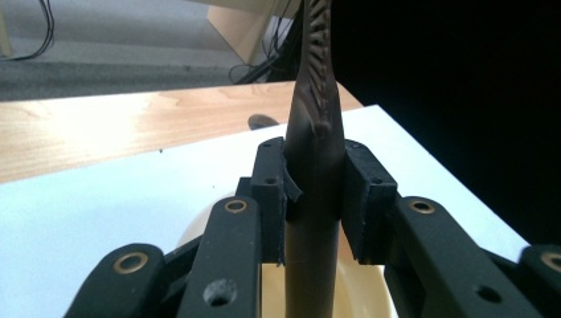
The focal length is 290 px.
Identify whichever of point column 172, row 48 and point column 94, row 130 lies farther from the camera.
point column 172, row 48
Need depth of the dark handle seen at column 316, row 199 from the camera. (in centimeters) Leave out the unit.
9.3
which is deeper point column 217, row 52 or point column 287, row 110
point column 217, row 52
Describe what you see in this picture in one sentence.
Two black gripper fingers are holding a dark, upright, handle-like object with a ridged upper part above a cream-coloured round item on a white surface, with a wooden surface and some cables behind.
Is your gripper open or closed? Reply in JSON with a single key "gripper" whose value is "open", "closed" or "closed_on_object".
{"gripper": "closed_on_object"}
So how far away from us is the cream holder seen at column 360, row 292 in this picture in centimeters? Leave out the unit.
23.5
